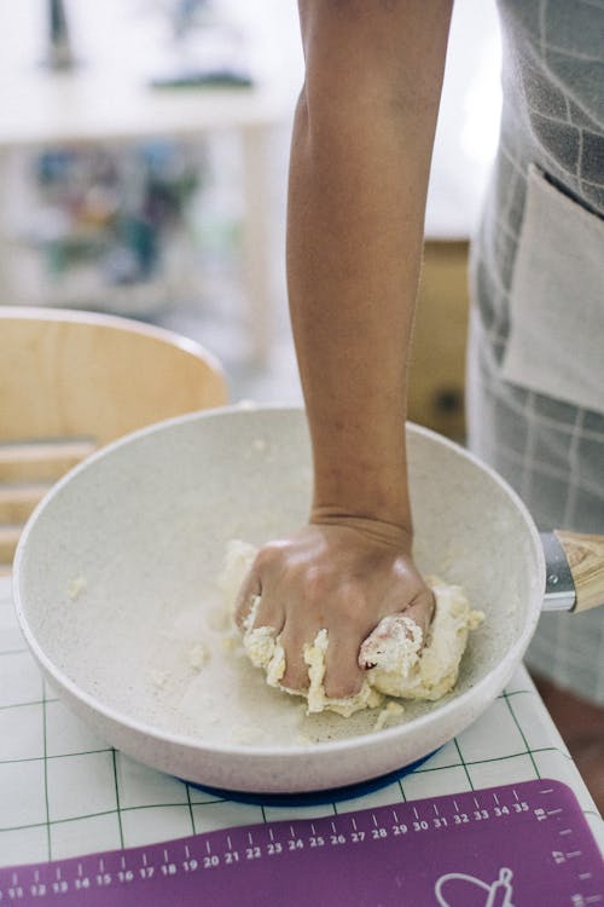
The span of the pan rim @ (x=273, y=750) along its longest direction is 261mm.
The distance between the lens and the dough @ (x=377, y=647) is 780mm.
